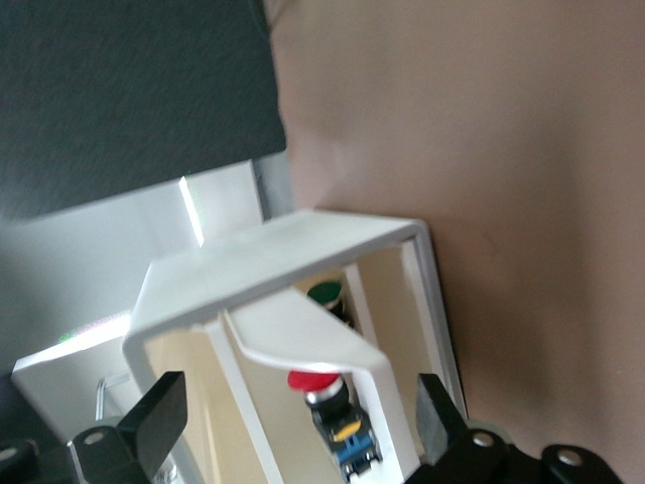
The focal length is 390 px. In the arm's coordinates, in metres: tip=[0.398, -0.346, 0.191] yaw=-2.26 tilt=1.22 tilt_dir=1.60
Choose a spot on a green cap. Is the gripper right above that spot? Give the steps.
Green cap: pixel (325, 293)
Where the gripper would land: (610, 245)
Gap right in the image ≈ -0.169 m
Gap up in the image ≈ -0.166 m
Image right, in the arm's axes = (cos(yaw), sin(yaw)) = (cos(-2.26), sin(-2.26)) = (-0.636, -0.772)
Image up, in the arm's axes = (-sin(yaw), cos(yaw)) = (0.772, -0.636)
Move = gap right × image right + gap up × image up = -0.169 × (-0.636, -0.772) + (-0.166) × (0.772, -0.636) = (-0.021, 0.236) m
Goal = tip + move = (0.398, -0.346) + (-0.021, 0.236) = (0.377, -0.110) m
Distance to move = √((-0.021)² + 0.236²) = 0.237 m
Lined up (within 0.02 m)? 0.237 ≥ 0.02, so no
